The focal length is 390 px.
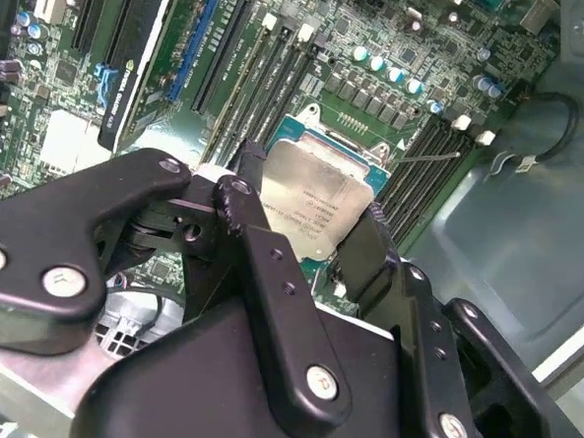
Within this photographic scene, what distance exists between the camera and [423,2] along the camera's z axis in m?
0.23

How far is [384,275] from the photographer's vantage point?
0.418ft

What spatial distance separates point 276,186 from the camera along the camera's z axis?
143 mm

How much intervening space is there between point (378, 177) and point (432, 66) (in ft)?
0.47

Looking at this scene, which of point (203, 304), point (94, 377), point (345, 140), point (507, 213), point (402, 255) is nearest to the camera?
point (94, 377)

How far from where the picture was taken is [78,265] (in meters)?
0.06

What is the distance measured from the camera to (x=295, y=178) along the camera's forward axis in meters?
0.14

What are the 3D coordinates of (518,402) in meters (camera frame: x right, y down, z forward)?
(0.054, 0.044, 0.094)

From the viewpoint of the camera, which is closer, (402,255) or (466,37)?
(466,37)

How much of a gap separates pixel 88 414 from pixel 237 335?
2.8cm

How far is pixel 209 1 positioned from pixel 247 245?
0.20 m

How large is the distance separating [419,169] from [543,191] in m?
0.08

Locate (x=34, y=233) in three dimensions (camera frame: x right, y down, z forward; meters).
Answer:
(-0.044, 0.003, 0.065)

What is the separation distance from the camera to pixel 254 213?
0.341ft

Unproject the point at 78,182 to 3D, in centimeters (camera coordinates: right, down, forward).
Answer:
(-4.6, -0.8, 8.1)

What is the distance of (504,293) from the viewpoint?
0.683ft

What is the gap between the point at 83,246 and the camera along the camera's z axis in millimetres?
68

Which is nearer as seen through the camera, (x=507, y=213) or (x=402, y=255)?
(x=507, y=213)

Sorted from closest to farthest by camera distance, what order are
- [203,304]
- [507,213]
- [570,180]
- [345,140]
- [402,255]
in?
1. [203,304]
2. [570,180]
3. [507,213]
4. [345,140]
5. [402,255]

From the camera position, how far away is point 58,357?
0.06 metres

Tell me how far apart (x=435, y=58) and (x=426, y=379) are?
227 millimetres

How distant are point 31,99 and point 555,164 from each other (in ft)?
1.08

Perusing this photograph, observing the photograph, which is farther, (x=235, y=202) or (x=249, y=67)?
(x=249, y=67)
